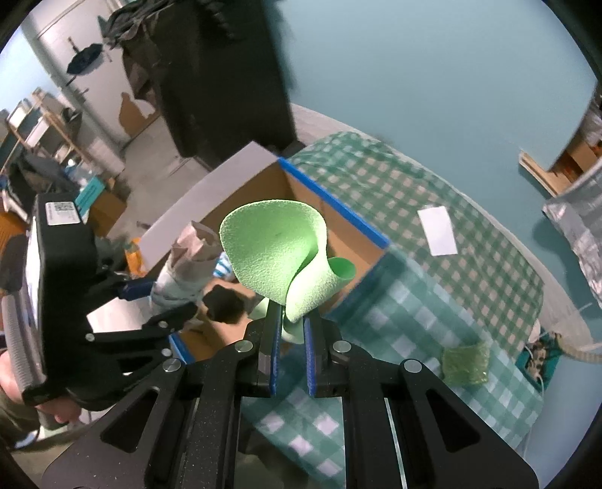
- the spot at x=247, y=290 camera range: 39.3 cm
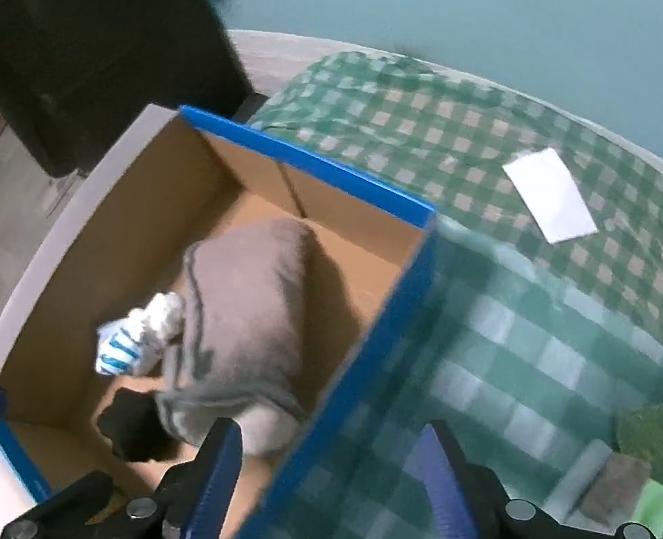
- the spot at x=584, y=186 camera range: 67.1 cm
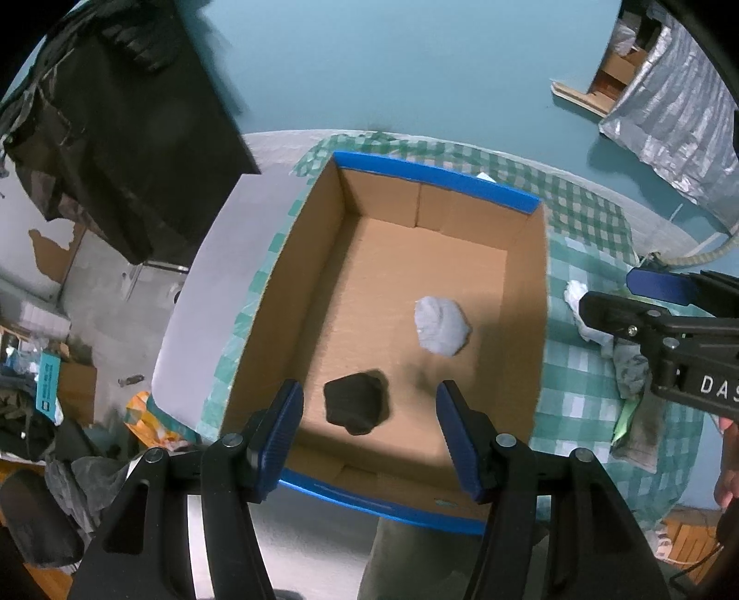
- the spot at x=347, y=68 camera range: 56.4 cm
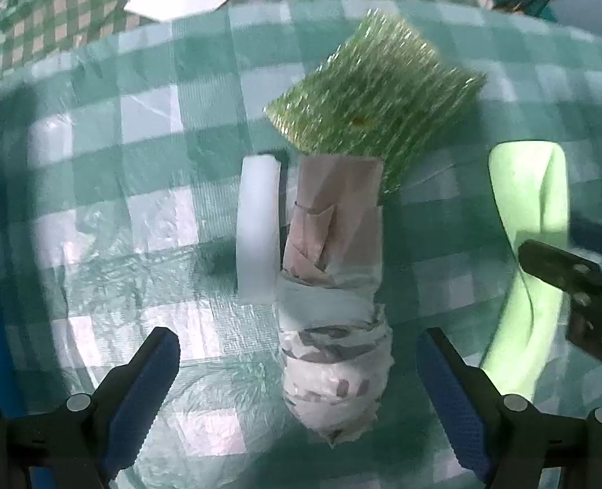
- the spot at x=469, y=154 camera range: 17.9 cm
